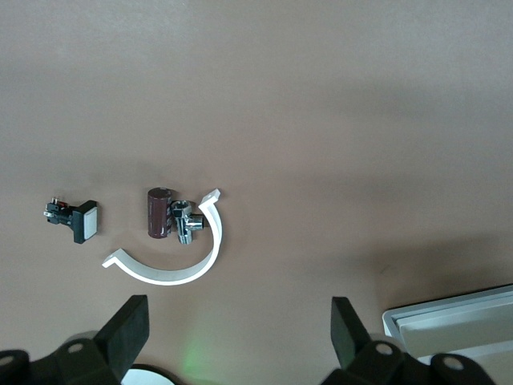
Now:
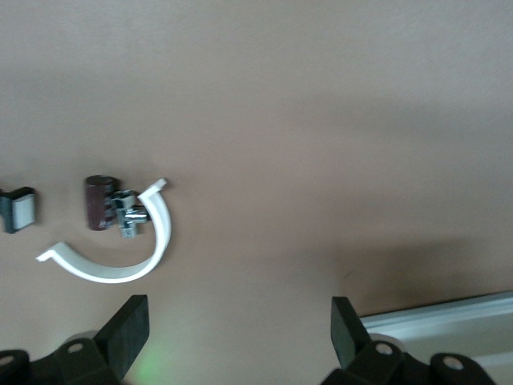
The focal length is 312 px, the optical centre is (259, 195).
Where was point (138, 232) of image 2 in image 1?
[193, 238]
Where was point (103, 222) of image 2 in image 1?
[164, 231]
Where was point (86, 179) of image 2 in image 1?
[148, 192]
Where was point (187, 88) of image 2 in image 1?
[242, 108]
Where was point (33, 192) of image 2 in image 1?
[97, 204]
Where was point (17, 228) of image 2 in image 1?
[85, 239]
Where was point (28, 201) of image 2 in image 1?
[94, 214]
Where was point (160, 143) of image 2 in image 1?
[216, 157]
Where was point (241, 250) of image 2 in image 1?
[286, 251]
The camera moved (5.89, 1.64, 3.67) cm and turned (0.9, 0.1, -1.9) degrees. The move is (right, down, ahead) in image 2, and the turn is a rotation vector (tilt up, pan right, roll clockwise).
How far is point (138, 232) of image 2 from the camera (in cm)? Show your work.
Same point in image 1: (193, 238)
Lens distortion: small
Without the rotation = (193, 238) rotated by (-0.9, -0.1, 1.9) degrees = (191, 241)
Parallax in x = 191 - 138 = 53 px
Pixels from centre = 191 - 259 = -68 px
Depth = (focal length * move right - pixels from centre * move ahead) / parallax = (312 * 5.89 - (-68) * 3.67) / 53 = (1837.68 - (-249.56)) / 53 = 2087.24 / 53 = 39.4 cm
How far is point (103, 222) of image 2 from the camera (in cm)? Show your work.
Same point in image 1: (164, 231)
Lens distortion: small
Without the rotation = (164, 231) rotated by (-0.9, -0.1, 1.9) degrees = (162, 233)
Parallax in x = 162 - 103 = 59 px
Pixels from centre = 162 - 259 = -97 px
Depth = (focal length * move right - pixels from centre * move ahead) / parallax = (312 * 5.89 - (-97) * 3.67) / 59 = (1837.68 - (-355.99)) / 59 = 2193.67 / 59 = 37.2 cm
